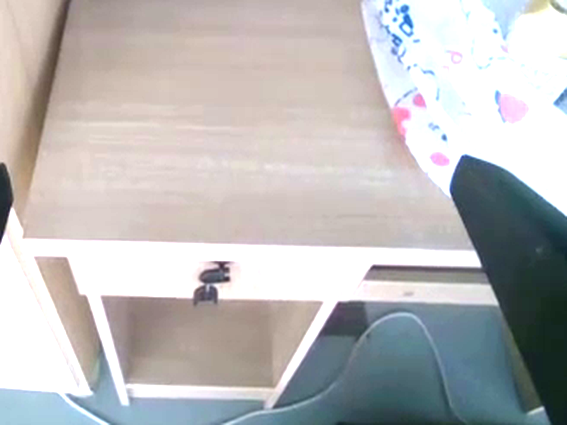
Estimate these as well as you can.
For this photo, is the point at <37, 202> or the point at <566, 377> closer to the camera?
The point at <566, 377>

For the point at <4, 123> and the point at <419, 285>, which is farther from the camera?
The point at <419, 285>

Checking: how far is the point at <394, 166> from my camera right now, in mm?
About 508 mm

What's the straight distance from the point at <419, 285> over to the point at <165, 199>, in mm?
About 247 mm

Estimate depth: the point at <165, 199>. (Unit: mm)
About 451 mm

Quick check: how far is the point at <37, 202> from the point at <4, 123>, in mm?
About 69 mm

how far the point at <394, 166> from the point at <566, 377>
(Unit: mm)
About 415 mm

